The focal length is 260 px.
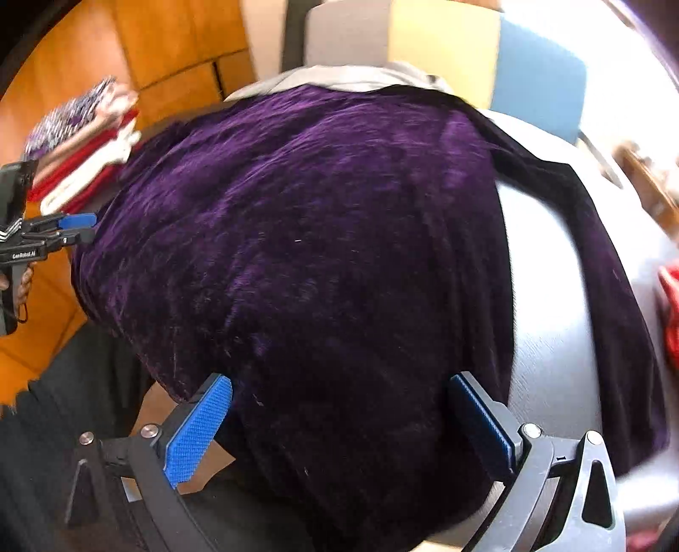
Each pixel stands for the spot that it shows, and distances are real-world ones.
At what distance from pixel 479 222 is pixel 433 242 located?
0.05 metres

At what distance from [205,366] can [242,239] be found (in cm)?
8.9

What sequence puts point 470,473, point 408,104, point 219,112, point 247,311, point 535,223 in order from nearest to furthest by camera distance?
point 470,473, point 247,311, point 535,223, point 408,104, point 219,112

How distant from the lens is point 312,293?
142 mm

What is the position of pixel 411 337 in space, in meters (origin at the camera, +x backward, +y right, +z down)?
(-0.128, 0.037, 0.020)

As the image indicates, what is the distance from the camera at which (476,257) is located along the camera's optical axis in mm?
152

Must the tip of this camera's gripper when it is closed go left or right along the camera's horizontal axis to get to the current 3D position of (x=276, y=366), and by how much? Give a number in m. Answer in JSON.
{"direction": "left", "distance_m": 0.032}

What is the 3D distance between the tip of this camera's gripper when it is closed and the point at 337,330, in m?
0.02

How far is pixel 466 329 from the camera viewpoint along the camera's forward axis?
0.416 feet

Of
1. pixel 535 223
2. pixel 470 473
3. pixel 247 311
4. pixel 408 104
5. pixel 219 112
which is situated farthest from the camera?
pixel 219 112

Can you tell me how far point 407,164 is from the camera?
0.672 ft

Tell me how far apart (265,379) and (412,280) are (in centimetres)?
9.5

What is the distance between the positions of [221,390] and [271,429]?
0.097ft

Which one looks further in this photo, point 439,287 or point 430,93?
point 430,93

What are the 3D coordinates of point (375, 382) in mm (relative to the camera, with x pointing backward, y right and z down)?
(-116, 17, 40)

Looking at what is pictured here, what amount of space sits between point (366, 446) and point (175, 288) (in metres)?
0.15

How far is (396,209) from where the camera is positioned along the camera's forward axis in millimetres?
173

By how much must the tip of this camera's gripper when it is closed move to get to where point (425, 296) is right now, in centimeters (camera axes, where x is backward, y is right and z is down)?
(-0.9, 4.7, -3.7)

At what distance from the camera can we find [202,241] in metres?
0.18

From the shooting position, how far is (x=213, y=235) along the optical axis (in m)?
0.18

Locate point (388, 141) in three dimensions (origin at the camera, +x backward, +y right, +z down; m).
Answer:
(-0.234, 0.052, -0.162)

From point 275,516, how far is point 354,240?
0.16 meters

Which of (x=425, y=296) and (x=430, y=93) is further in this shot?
(x=430, y=93)

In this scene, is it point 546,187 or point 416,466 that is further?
point 546,187

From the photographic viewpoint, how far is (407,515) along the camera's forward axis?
3.15 inches

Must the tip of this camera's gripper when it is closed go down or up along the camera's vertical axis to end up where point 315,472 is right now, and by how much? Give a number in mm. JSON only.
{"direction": "down", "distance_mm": 41}

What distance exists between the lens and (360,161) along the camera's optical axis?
0.689 ft
